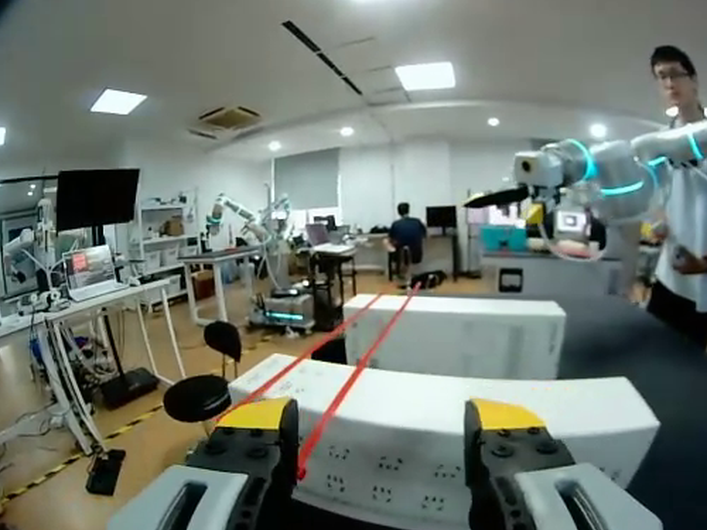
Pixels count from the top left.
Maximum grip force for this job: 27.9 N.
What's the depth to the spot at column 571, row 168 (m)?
0.46 meters
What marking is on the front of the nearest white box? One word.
Dots
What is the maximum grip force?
27.9 N
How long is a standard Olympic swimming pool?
50 metres
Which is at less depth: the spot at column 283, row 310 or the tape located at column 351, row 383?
The tape located at column 351, row 383
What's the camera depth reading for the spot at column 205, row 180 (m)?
4.73 meters
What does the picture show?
A robot gripper faces two long white boxes with red strips across them in a lab with other robot arms and a few people.
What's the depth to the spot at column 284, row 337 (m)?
2.66 meters
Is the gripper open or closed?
The gripper is open.
